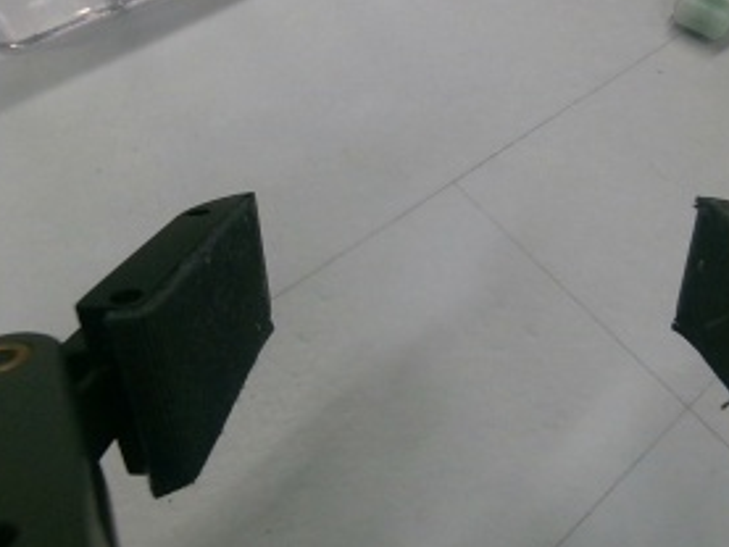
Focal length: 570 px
What is the true 3D distance from the spot at pixel [419, 266] to the spot at pixel [282, 51]? [millimetres] Format: JSON -> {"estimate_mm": 99}
Which of these two is further from the camera: the spot at pixel [601, 522], the spot at pixel [459, 351]? Format: JSON -> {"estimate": "spot at pixel [459, 351]"}
distance the spot at pixel [301, 495] and the spot at pixel [601, 522]
[millimetres] Format: JSON -> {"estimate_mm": 71}
Camera distance of the spot at pixel [301, 495]? [millimetres] Format: JSON -> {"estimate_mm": 135}
